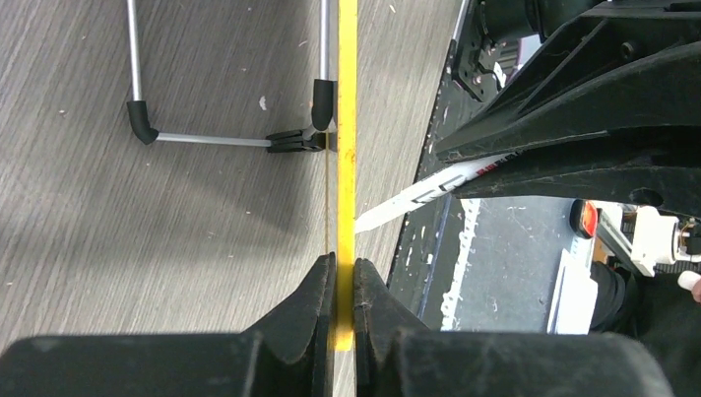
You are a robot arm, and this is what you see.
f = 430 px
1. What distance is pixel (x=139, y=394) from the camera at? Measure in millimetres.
30 millimetres.
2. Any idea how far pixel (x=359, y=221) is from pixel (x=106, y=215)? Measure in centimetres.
16.2 centimetres.
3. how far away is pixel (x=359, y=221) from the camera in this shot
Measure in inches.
7.5 inches.
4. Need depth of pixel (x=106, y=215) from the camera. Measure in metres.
0.252 metres.
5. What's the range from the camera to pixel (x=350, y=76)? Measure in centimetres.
13.4 centimetres.
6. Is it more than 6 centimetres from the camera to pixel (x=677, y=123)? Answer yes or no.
Yes.
